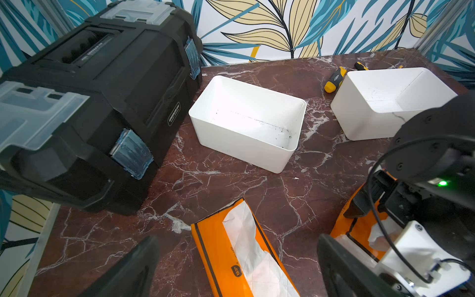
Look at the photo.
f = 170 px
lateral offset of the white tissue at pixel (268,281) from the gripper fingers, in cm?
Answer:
3.8 right
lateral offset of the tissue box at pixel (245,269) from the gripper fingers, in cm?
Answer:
1.0 right
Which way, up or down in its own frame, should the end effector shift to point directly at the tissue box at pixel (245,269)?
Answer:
down
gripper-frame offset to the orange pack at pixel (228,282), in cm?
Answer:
1.0 left; 13.7 down; 4.8 forward
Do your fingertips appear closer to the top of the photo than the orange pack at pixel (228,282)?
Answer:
yes
